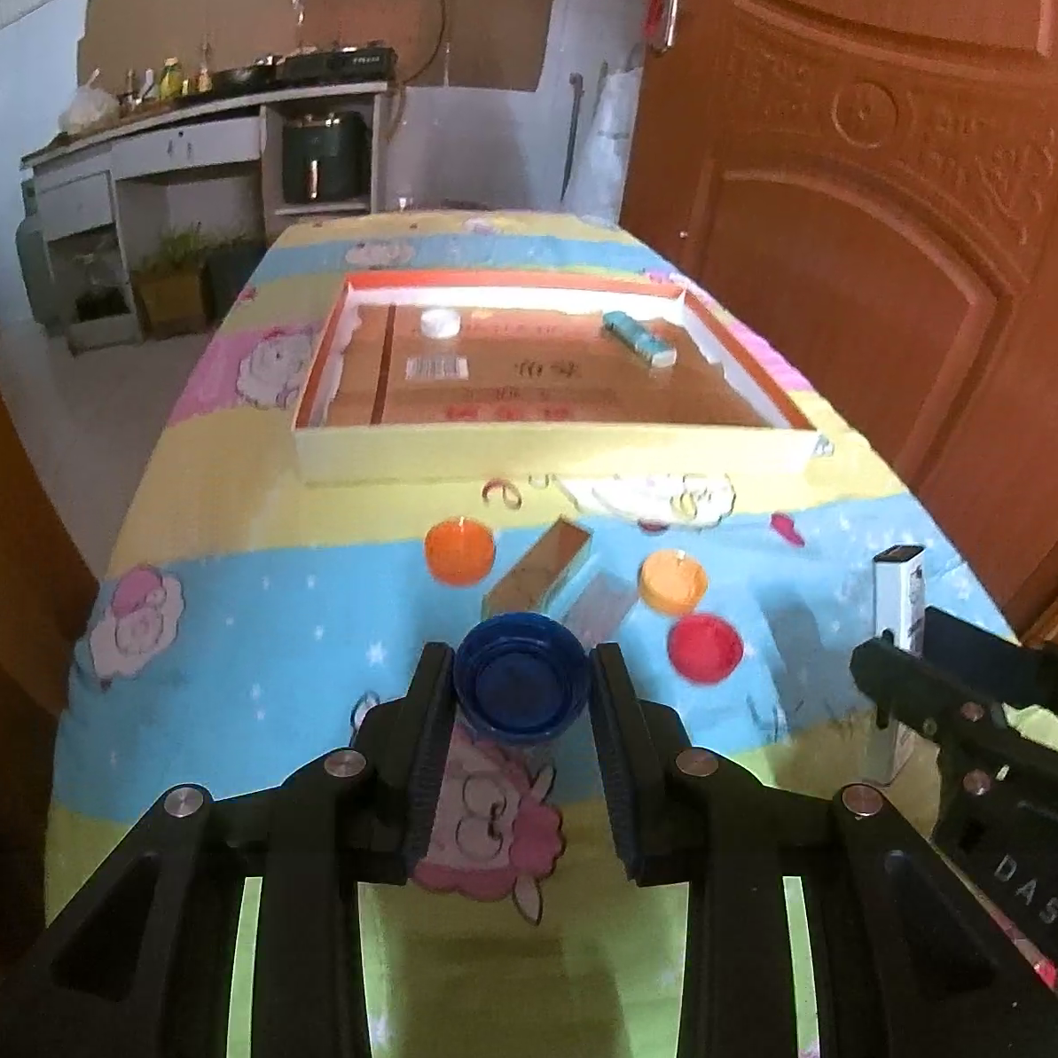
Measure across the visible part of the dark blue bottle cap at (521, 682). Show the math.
True span ~ 3.0 cm
Opposite edges: (521, 612), (521, 746)
Apparent span = 746 - 612 = 134 px
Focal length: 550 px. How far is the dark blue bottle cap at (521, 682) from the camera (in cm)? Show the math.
Distance = focal length * true span / apparent span = 550 * 3.0 / 134 = 12.3 cm
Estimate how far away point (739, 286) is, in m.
0.709
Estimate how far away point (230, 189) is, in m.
1.391
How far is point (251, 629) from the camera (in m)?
0.203
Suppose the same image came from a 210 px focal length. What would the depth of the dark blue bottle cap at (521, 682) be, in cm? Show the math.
Distance = focal length * true span / apparent span = 210 * 3.0 / 134 = 4.7 cm
